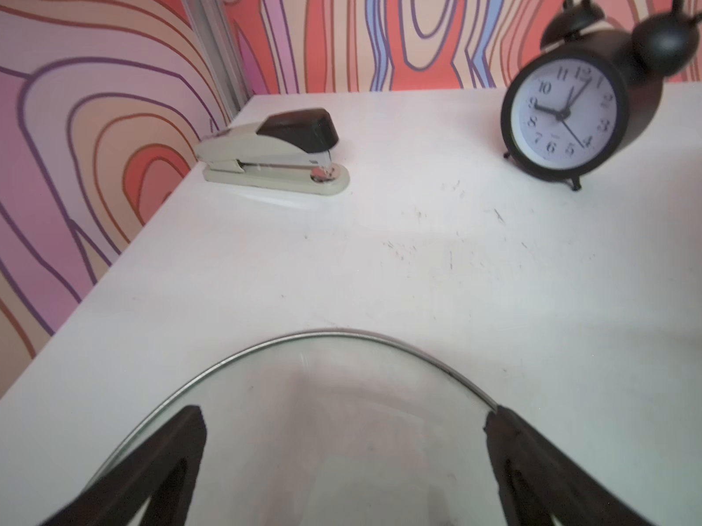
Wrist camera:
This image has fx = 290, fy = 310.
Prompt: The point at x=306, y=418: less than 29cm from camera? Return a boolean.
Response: true

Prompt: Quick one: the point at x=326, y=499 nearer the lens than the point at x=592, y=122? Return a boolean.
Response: true

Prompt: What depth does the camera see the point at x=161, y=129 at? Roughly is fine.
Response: Estimated at 33cm.

